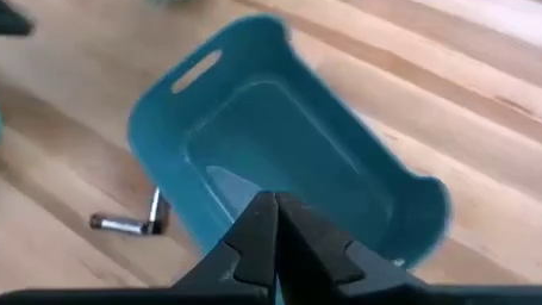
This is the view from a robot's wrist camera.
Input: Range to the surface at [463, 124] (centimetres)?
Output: 33.5 centimetres
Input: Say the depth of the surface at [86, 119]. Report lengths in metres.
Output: 0.367 metres
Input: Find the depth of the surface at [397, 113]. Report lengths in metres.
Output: 0.341 metres
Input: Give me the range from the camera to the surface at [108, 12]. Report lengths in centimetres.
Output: 39.0 centimetres
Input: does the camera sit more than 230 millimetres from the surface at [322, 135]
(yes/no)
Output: yes
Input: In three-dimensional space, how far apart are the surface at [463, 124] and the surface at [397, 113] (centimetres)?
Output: 5.4 centimetres
